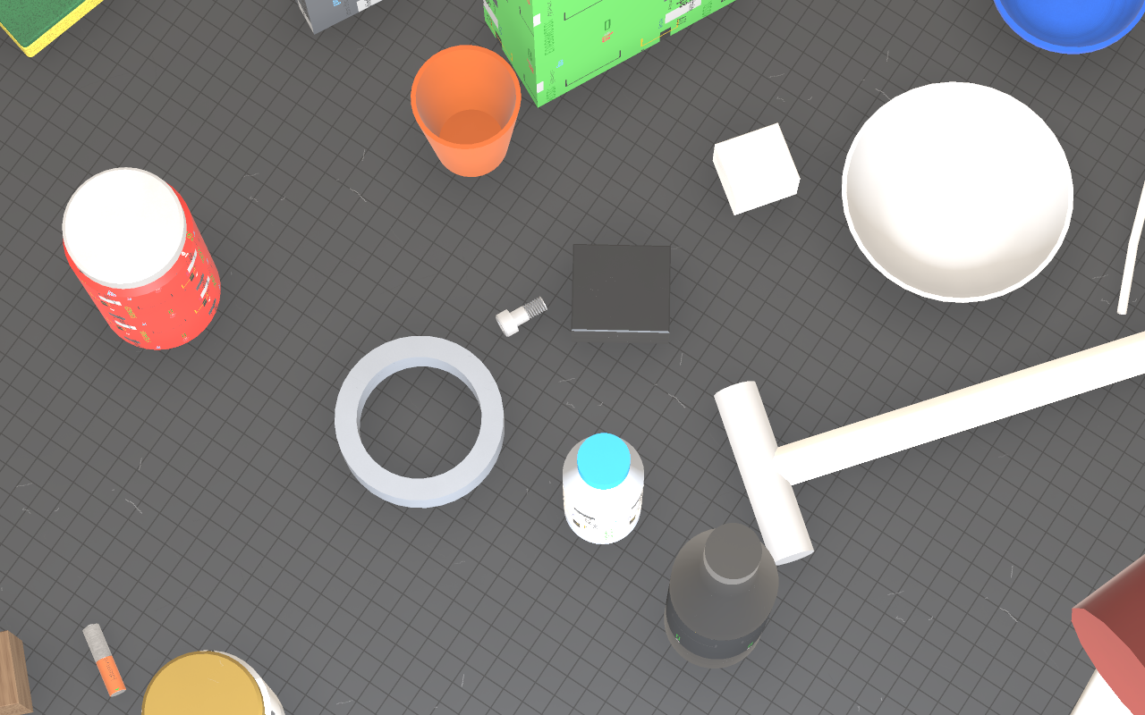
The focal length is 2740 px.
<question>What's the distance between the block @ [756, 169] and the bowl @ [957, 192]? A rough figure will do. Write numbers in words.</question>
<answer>Thirteen centimetres.</answer>
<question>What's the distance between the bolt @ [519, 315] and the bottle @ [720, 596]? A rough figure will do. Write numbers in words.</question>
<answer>Twenty-eight centimetres.</answer>
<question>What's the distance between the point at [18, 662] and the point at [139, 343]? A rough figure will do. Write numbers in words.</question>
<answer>Twenty-one centimetres.</answer>
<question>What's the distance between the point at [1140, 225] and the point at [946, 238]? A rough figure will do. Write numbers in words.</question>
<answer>Twelve centimetres.</answer>
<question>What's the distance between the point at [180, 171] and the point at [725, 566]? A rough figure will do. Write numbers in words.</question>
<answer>Fifty centimetres.</answer>
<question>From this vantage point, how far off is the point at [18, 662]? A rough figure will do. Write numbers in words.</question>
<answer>One hundred sixty-three centimetres.</answer>
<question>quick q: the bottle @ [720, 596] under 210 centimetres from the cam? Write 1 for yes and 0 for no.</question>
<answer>1</answer>
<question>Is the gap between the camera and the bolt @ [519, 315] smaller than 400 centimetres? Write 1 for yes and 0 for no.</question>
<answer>1</answer>
